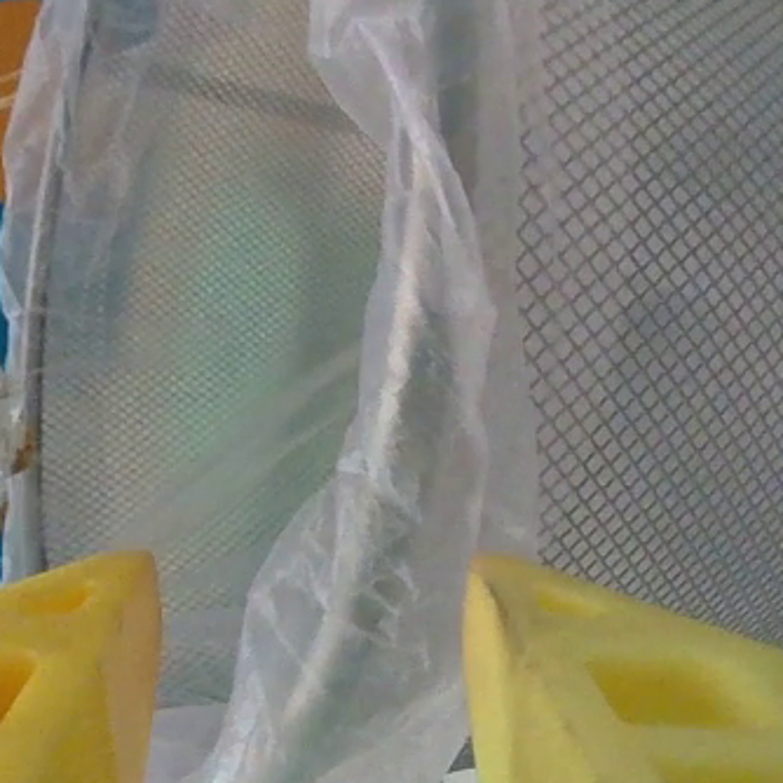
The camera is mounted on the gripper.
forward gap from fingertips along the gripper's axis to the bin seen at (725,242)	10.0 cm.
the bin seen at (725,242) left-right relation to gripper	Right.
